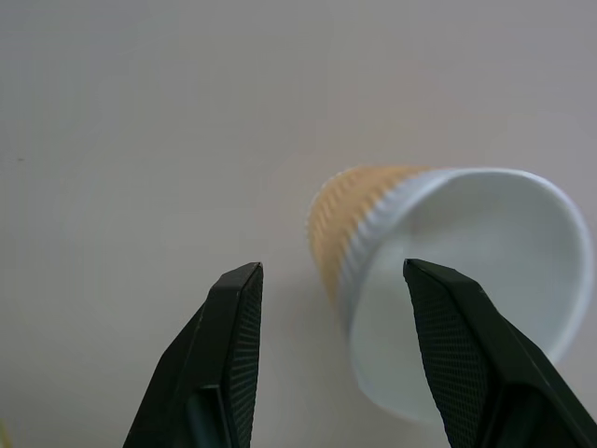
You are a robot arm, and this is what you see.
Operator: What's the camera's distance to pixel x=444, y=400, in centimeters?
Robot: 7.8 centimeters
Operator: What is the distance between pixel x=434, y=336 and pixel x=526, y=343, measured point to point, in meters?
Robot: 0.021 meters
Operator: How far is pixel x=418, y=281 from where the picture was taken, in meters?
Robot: 0.092 meters
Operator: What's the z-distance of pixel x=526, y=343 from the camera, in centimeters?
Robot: 6.5 centimeters
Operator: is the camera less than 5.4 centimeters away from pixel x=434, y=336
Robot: No
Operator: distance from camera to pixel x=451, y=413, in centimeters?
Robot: 7.4 centimeters
